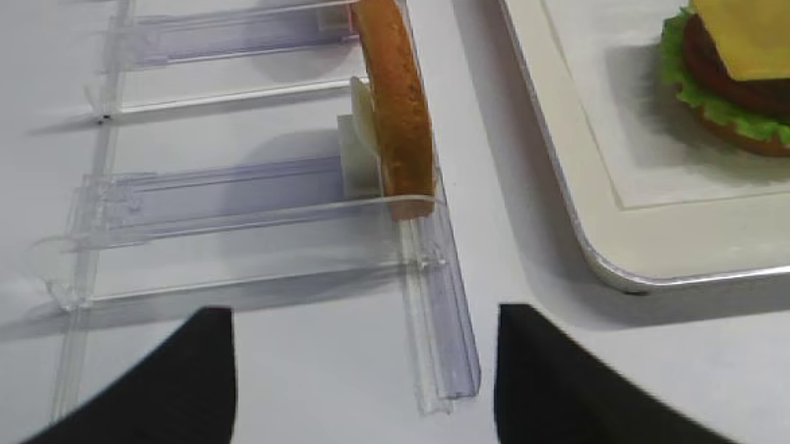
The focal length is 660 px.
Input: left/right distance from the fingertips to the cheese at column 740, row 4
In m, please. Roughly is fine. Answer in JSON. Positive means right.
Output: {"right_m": 0.19}
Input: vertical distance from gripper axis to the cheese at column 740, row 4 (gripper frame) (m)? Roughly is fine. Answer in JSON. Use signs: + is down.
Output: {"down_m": -0.04}
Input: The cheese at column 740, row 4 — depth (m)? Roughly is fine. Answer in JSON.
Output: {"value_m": 0.33}
